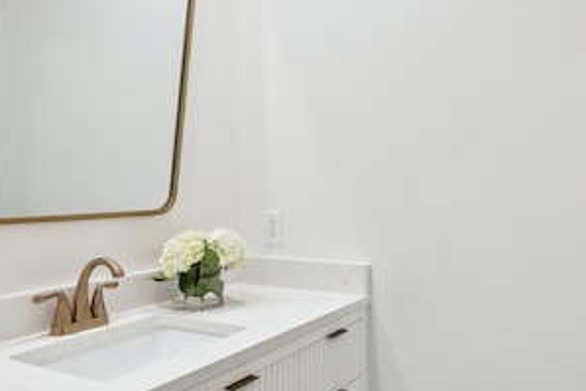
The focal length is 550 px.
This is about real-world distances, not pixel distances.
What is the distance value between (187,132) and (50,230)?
1.94 ft

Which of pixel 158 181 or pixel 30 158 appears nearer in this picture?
pixel 30 158

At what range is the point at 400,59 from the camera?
70.1 inches

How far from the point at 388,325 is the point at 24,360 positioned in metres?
1.06

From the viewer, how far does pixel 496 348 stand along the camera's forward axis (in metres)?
1.63

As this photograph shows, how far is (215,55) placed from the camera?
205 cm

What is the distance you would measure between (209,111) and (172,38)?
0.29 m

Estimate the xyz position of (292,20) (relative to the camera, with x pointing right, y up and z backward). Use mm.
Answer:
(1, 643, -2005)

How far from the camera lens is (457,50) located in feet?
5.50

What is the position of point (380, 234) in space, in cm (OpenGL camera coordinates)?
(30, -13, -183)

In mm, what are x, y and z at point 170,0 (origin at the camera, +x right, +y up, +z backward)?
(-409, 658, -1868)

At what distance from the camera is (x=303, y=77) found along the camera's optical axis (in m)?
1.98

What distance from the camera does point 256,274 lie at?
6.80 feet

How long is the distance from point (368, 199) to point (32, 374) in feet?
3.62

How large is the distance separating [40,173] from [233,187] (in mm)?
761

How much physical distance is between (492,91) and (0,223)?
1393 millimetres

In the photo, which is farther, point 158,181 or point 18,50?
point 158,181

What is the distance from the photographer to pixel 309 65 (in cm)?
197

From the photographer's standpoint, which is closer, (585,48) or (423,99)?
(585,48)

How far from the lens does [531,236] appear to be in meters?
1.57

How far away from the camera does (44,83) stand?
1.51 meters
